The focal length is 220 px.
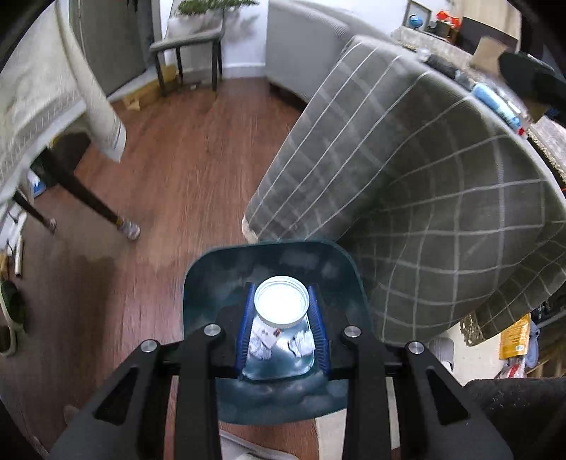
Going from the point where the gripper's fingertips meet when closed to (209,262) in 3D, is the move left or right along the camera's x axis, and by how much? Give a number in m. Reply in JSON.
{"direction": "left", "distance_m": 0.096}

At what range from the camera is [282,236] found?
381 mm

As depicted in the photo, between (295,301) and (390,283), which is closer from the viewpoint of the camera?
(295,301)

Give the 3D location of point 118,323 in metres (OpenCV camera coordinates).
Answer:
(-0.449, 0.244, 0.438)

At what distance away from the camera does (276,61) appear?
874 mm

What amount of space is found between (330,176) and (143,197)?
70.0 cm

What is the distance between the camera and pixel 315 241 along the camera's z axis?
0.929 feet

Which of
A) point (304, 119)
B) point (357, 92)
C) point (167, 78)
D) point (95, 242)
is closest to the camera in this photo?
point (357, 92)

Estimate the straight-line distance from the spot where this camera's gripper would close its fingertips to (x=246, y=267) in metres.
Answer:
0.207

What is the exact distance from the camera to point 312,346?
1.433 ft

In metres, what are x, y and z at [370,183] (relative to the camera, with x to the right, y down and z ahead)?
(0.090, -0.052, 0.203)

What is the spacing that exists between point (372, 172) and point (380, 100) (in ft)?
0.237

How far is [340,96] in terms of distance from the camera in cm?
18.8

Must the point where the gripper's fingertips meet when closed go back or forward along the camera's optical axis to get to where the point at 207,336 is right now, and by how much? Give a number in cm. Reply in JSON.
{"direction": "back", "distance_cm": 5.8}

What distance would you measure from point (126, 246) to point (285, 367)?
0.581 meters

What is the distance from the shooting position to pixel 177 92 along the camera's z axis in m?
1.161

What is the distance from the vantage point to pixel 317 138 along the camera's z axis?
0.236 meters

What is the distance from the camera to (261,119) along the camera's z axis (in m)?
0.961

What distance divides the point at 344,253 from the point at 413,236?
10.2 centimetres

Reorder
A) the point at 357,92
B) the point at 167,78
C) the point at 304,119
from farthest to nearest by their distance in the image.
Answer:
the point at 167,78 > the point at 304,119 > the point at 357,92

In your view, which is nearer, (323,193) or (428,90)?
(428,90)

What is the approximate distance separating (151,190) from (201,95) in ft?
2.765

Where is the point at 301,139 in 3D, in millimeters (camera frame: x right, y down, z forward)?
(25, -119, 255)

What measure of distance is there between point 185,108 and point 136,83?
1212mm

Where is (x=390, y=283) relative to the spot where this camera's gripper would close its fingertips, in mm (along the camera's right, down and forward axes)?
(118, 18, 79)

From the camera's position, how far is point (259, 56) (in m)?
1.183

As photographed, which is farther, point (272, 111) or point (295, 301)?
point (272, 111)
